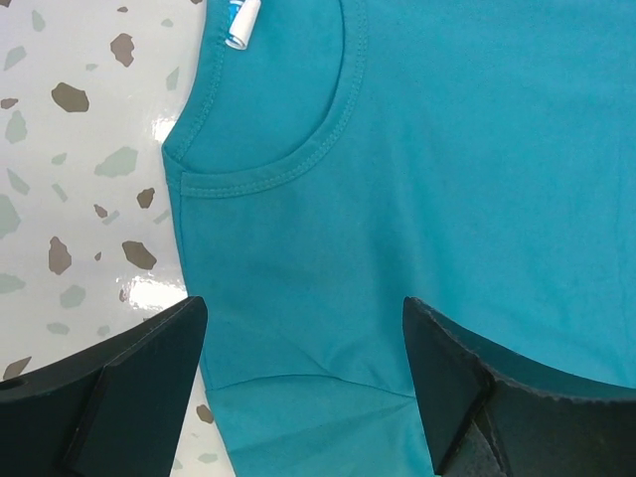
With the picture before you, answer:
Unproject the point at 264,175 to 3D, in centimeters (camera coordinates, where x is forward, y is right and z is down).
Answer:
(22.7, -3.5, -3.9)

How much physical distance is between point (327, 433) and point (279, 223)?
0.138m

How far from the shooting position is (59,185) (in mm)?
211

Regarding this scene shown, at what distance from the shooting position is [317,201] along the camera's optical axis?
0.235 m

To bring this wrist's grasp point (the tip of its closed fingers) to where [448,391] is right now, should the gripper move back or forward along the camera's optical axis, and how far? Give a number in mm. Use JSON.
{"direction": "back", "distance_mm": 52}

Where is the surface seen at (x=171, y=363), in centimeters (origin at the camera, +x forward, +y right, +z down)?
(11.2, -4.5, 3.5)

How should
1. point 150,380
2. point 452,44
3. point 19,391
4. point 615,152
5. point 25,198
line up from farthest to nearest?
point 615,152 > point 452,44 > point 25,198 > point 150,380 > point 19,391

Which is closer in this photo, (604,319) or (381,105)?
(381,105)

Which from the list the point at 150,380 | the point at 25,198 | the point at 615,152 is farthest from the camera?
the point at 615,152

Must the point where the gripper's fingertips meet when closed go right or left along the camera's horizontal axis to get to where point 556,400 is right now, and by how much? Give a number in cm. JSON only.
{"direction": "right", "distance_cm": 4.1}

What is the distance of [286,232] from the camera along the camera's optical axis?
0.233m

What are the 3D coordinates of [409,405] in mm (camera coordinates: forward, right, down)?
(251, 56, 107)

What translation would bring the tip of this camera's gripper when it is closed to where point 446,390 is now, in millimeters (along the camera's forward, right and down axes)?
(-51, 39, 13)

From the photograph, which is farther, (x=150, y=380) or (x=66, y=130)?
(x=66, y=130)

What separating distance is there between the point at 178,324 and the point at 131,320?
0.128 metres

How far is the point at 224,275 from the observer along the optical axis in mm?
230

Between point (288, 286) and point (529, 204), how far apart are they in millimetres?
170

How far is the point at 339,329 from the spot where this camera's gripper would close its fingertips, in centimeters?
10.1

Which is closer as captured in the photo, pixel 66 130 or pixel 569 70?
pixel 66 130

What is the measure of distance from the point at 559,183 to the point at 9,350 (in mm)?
355

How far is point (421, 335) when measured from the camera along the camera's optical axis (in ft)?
0.394

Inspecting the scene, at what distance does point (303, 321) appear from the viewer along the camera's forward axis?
9.42 inches

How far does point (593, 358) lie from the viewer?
0.278m

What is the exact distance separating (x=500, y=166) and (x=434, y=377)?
7.50 inches

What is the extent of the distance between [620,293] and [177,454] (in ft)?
1.060

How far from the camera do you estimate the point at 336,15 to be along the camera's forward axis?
227 millimetres

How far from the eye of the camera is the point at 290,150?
0.230 metres
